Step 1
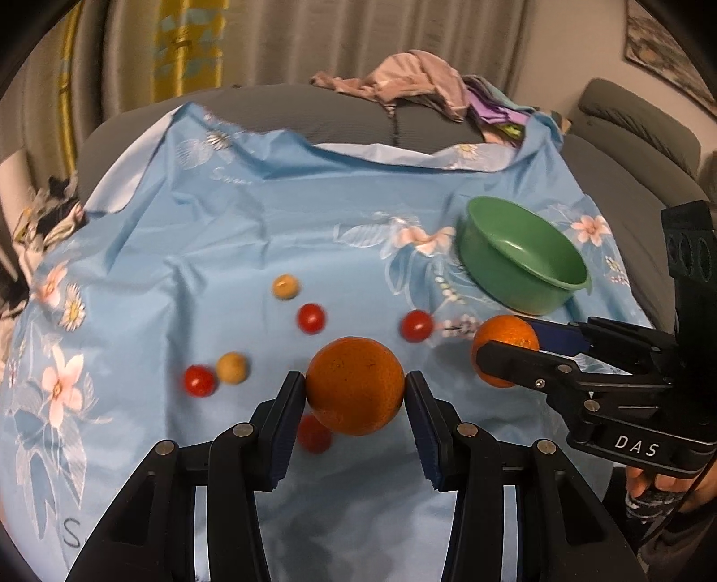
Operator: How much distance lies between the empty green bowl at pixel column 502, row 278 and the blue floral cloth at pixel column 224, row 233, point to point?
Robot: approximately 341 mm
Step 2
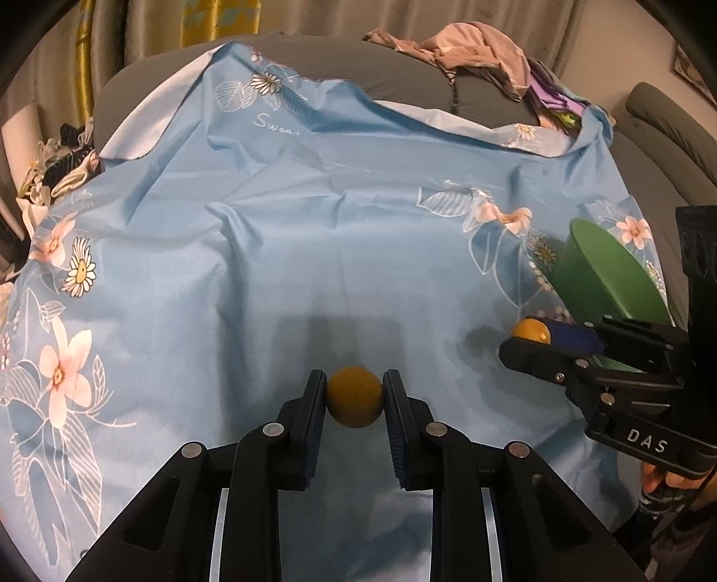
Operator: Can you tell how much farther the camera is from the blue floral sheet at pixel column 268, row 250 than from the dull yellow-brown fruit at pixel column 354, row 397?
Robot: approximately 124 mm
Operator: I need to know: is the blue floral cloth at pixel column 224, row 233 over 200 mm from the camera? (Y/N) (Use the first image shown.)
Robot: Y
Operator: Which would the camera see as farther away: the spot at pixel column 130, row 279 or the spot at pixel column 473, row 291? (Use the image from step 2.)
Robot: the spot at pixel column 473, row 291
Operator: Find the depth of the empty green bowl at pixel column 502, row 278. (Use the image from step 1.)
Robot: approximately 295 mm
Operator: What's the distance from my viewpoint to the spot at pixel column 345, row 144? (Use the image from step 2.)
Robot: approximately 390 mm
